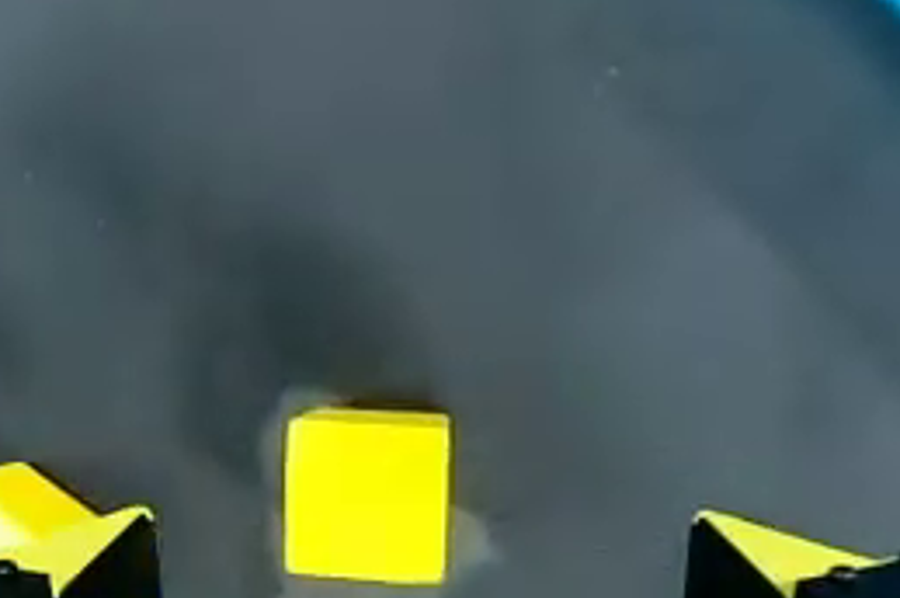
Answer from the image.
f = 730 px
The yellow cube seen at x=366, y=467 less wide than 1 cm? Answer yes or no.
No

